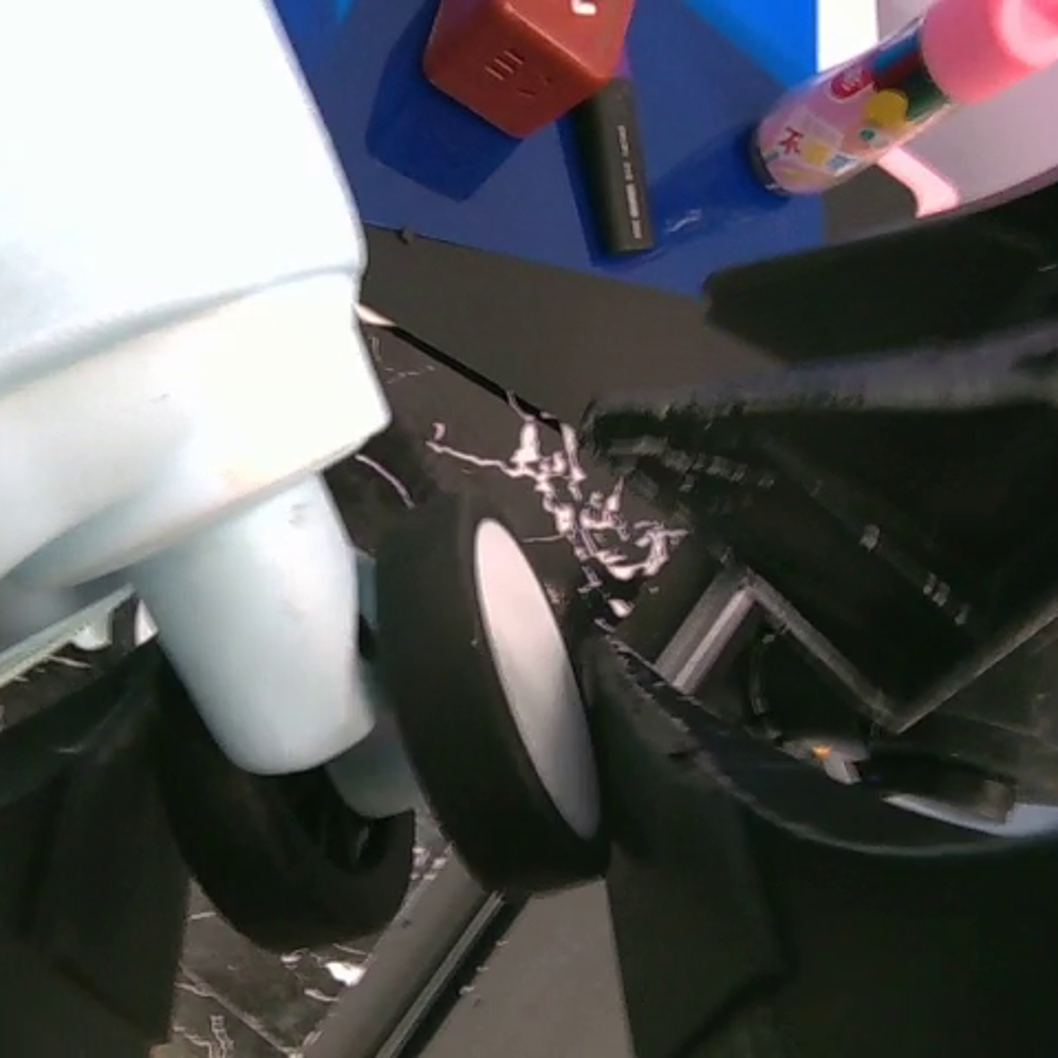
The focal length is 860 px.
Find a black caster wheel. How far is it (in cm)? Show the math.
Location: (472, 651)
Edge pixels: (423, 508), (549, 889)
Apparent size = √((549 - 423)² + (889 - 508)²) = 401 px
Physical size ≈ 5.1 cm
Depth = focal length × physical size / apparent size = 860 × 5.1 / 401 = 10.9 cm
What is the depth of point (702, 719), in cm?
10.1
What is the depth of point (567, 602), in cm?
37.7
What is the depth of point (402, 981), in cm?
34.0
